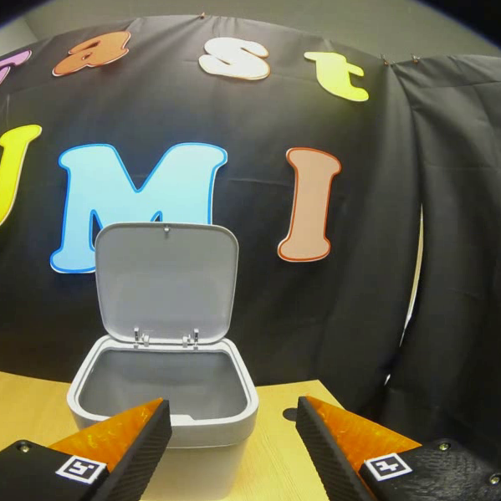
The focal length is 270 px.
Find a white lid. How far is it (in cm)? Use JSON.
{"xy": [165, 261], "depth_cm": 33.7}
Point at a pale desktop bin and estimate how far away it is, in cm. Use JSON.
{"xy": [165, 355], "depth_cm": 38.6}
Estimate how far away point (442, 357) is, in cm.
49.9
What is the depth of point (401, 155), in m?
0.543
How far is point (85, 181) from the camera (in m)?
0.426
